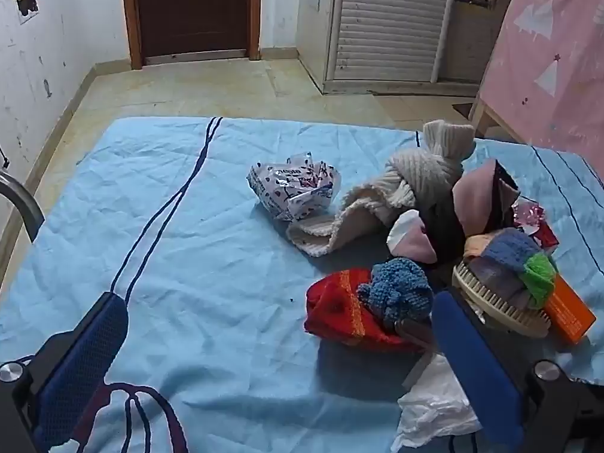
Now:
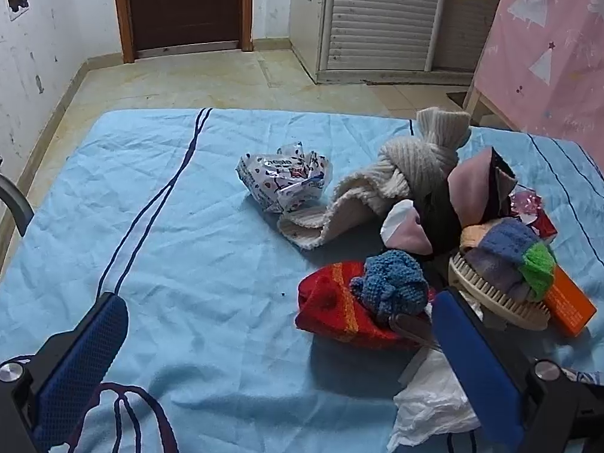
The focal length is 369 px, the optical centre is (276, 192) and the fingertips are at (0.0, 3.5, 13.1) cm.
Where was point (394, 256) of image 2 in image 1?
[400, 264]
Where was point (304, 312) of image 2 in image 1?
[312, 316]
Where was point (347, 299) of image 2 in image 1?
[354, 304]
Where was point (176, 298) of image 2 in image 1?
[188, 302]
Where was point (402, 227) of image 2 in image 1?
[408, 236]
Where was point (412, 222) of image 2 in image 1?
[418, 231]
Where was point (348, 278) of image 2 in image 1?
[355, 285]
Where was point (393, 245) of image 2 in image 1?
[399, 253]
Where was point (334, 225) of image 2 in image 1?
[342, 233]
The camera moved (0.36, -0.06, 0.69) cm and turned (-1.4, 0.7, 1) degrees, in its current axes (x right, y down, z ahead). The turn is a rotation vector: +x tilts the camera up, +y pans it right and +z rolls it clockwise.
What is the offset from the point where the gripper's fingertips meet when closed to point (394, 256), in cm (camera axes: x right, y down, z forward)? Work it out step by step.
In image 1: (400, 264)
Lens distortion: small
Without the rotation = (400, 264) rotated by (1.4, -0.7, -1) degrees = (396, 252)
Disparity in y = 252 - 256 = -4 px, too small to triangulate
Depth ~ 16.6 cm
Right of the camera ~ 5.6 cm
Down from the camera ~ 3.0 cm
Offset = (right, down, depth) - fingertips = (5.6, 3.0, 16.6) - (0.0, 3.5, 13.1) = (5.6, -0.5, 3.5) cm
Between the fingers? no
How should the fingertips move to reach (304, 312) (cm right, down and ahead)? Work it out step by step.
In image 1: (312, 316)
Lens distortion: small
Without the rotation = (312, 316) rotated by (1.4, -0.7, -1) degrees = (309, 305)
Disparity in y = 305 - 312 = -7 px, too small to triangulate
Depth ~ 15.4 cm
Right of the camera ~ 1.2 cm
Down from the camera ~ 5.2 cm
Offset = (right, down, depth) - fingertips = (1.2, 5.2, 15.4) - (0.0, 3.5, 13.1) = (1.2, 1.7, 2.3) cm
Between the fingers? no
